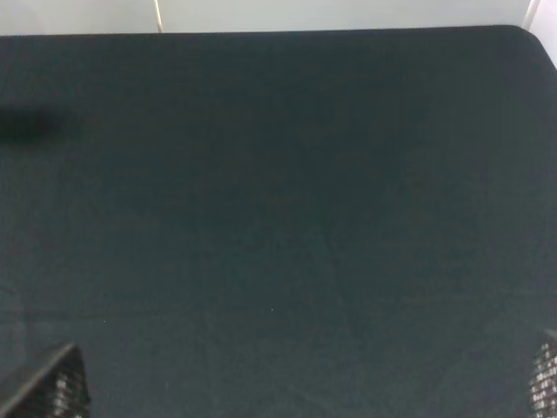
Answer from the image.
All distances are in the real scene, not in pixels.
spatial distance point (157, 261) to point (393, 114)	28.6 centimeters
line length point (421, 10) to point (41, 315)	52.5 centimeters
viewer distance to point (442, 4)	67.8 centimeters
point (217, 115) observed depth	58.1 centimeters
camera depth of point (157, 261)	46.1 centimeters
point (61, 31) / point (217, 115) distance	23.5 centimeters
